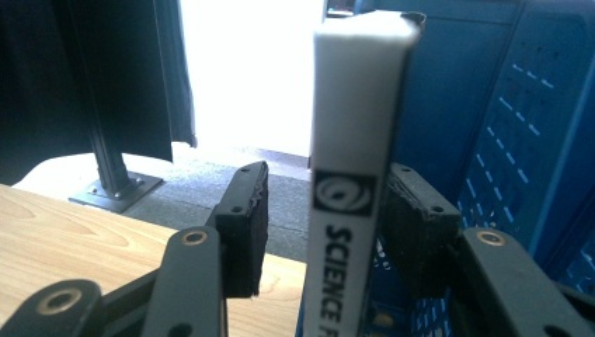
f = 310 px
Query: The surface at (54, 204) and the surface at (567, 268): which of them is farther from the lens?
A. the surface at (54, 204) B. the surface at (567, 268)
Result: A
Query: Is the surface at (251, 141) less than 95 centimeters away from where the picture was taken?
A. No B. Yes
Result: A
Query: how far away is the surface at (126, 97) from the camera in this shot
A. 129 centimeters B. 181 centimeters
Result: A
